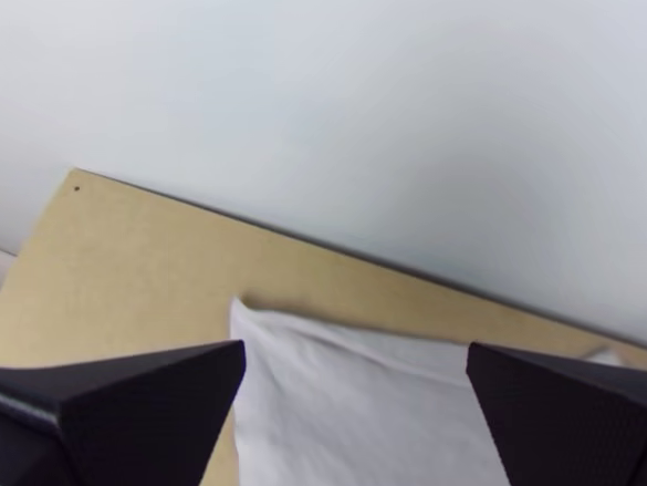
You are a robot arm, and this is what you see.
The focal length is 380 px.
So is point (41, 113) further from the camera than 50 cm, would you say?
1: Yes
2: No
Answer: 2
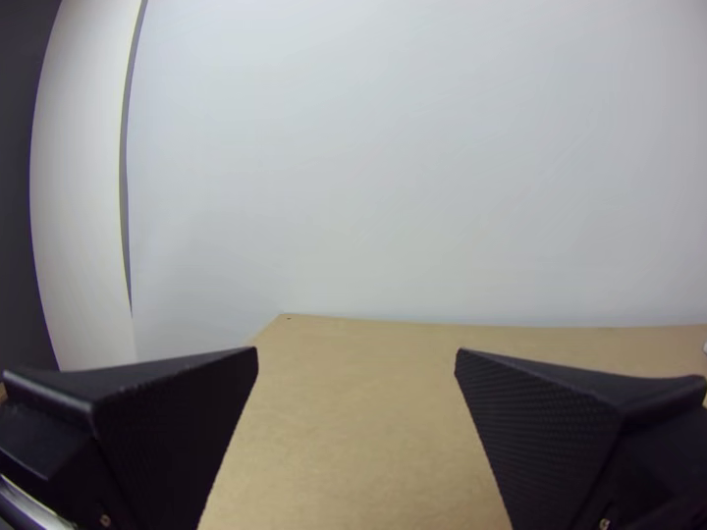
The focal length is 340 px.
So is point (365, 263) further from the camera than 90 cm, would you say?
1: No
2: Yes
Answer: 1
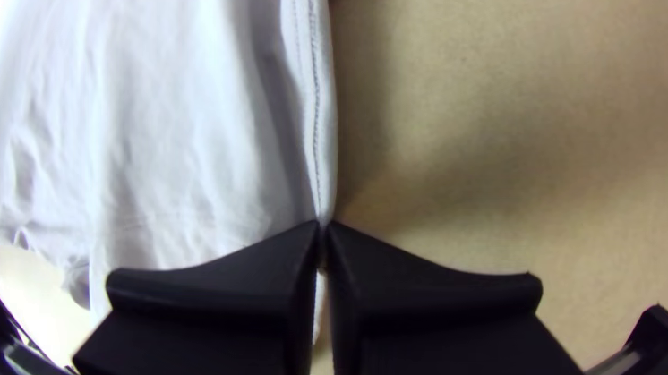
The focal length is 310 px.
So is point (209, 8) further from the camera than 5.1 cm, would you say?
1: Yes
2: No
Answer: 1
